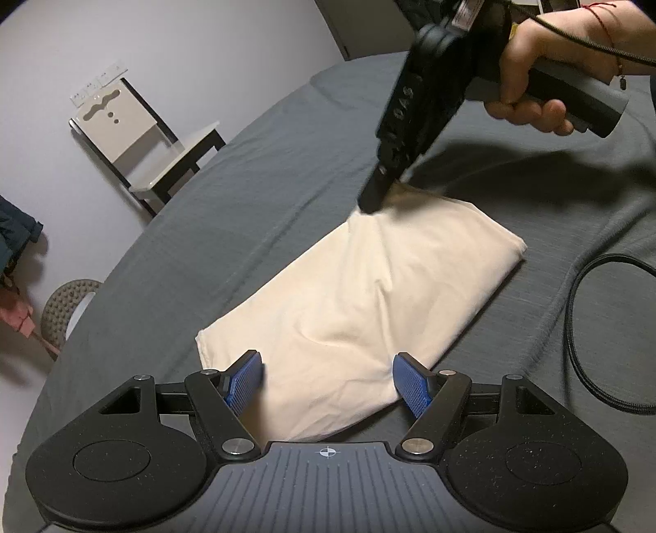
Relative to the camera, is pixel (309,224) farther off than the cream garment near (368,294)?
Yes.
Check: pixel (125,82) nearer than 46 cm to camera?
No.
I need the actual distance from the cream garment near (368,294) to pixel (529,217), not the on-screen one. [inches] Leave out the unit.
5.2
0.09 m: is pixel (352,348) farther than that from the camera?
Yes.
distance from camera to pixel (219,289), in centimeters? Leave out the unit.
26.6
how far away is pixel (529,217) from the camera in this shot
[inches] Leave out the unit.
7.0
